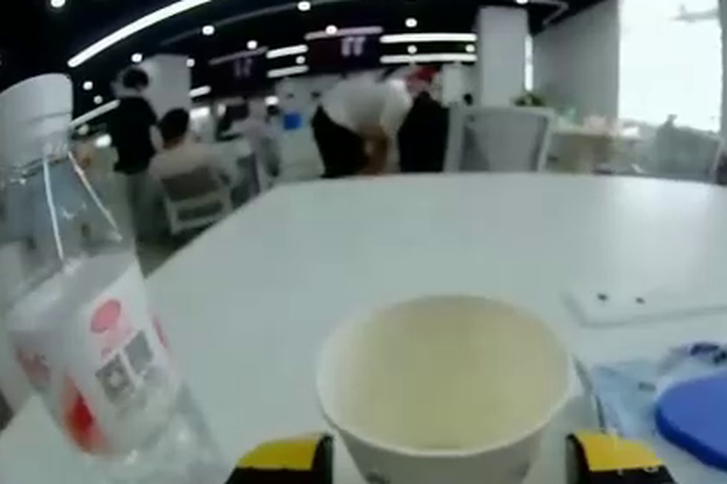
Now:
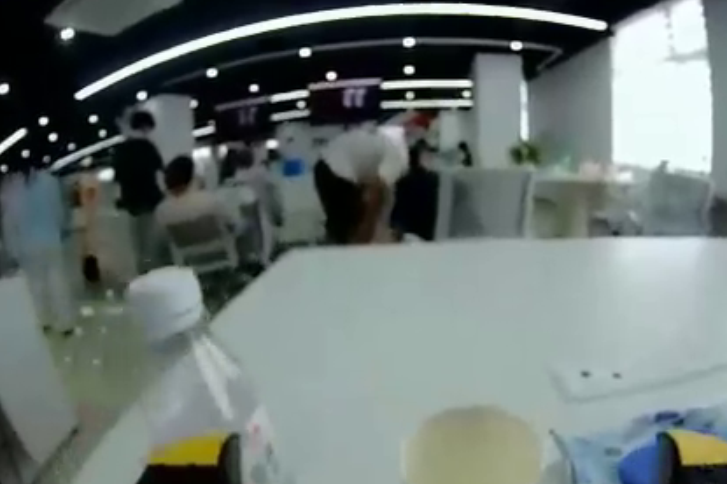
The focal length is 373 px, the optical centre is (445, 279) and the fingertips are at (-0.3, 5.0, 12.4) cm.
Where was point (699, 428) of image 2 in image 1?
out of view
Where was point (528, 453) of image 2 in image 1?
[548, 366]
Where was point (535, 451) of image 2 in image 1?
[559, 365]
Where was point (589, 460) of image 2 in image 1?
[617, 395]
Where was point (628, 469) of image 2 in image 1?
[664, 409]
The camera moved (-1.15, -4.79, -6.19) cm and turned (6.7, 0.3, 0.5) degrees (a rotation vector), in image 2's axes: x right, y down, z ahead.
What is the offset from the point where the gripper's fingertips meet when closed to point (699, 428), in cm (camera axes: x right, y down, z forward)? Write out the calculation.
Same point in image 1: out of view, so can't triangulate
Estimated depth: about 23.6 cm
Right of the camera: about 21.0 cm
Down from the camera: about 12.4 cm
From the fingertips = (right, down, depth) - fingertips = (21.0, 12.4, 23.6) - (-0.3, 5.0, 12.4) = (21.3, 7.4, 11.2) cm
Between the fingers? no
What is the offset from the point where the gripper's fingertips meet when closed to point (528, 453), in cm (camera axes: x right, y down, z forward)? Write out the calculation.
Same point in image 1: (548, 366)
Lens distortion: too large to triangulate
Estimated depth: about 16.2 cm
Right of the camera: about 4.0 cm
Down from the camera: about 8.4 cm
From the fingertips = (right, down, depth) - fingertips = (4.0, 8.4, 16.2) - (-0.3, 5.0, 12.4) = (4.3, 3.4, 3.8) cm
Between the fingers? no
